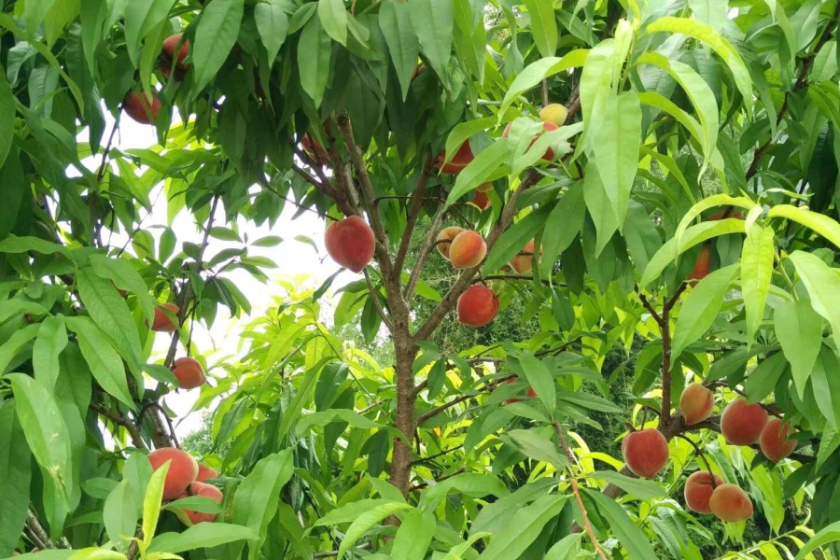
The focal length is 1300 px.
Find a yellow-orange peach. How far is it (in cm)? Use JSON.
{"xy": [743, 422], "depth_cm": 176.5}
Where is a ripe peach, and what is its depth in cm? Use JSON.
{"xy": [545, 128], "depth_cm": 150.5}
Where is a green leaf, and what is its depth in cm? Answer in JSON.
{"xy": [619, 149], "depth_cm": 112.7}
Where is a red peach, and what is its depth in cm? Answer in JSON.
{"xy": [350, 243], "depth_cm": 179.0}
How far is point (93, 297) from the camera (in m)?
1.349
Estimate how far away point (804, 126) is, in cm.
158.1
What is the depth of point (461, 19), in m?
1.375
